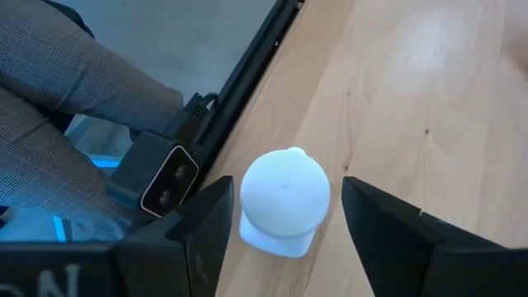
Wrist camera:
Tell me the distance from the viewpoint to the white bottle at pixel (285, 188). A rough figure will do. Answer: 12 cm
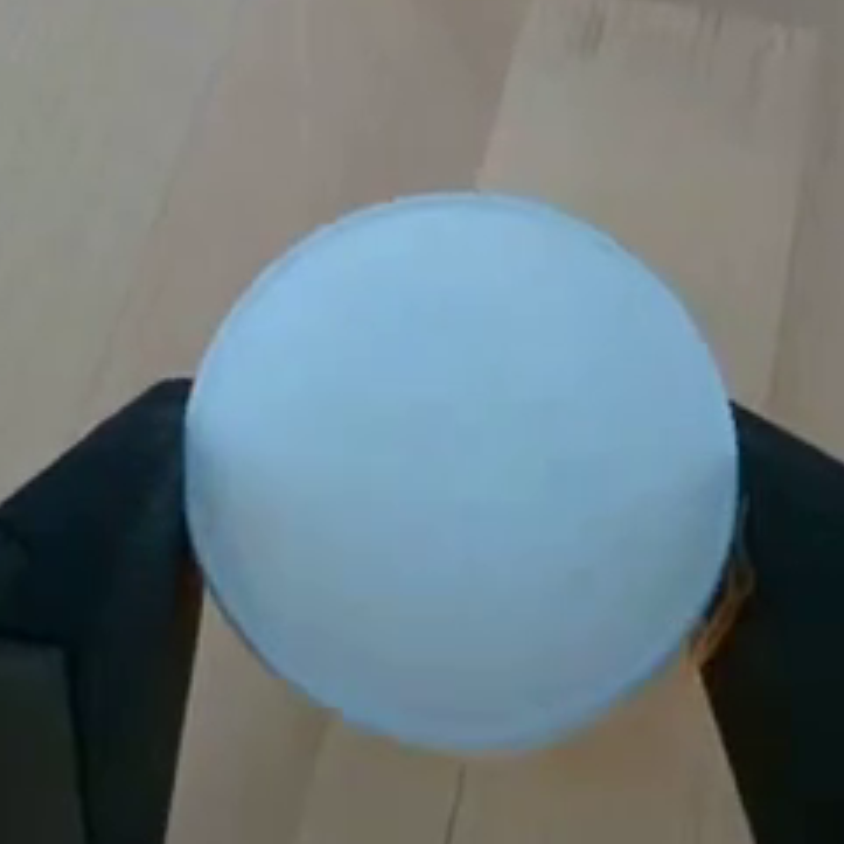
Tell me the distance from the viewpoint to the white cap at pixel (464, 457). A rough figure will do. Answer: 9 cm
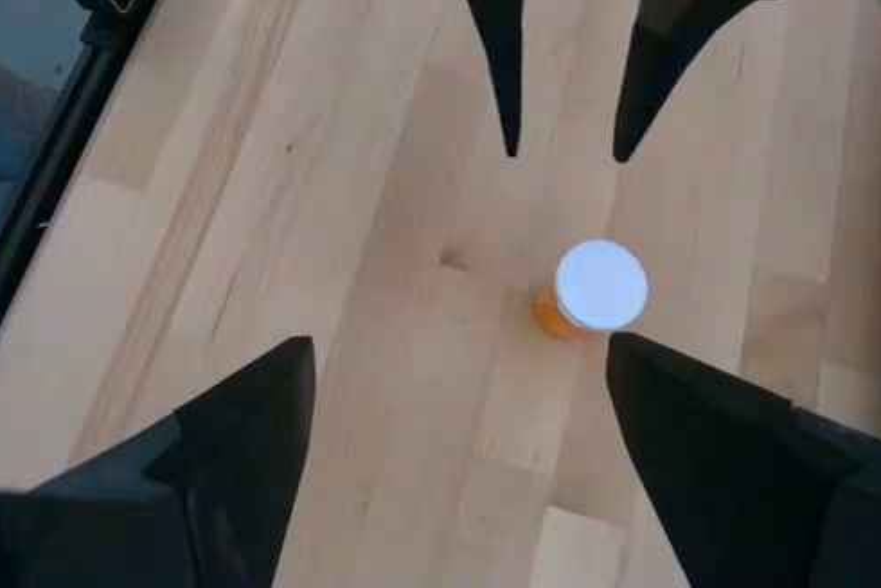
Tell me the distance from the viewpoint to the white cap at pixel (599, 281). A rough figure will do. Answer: 29 cm
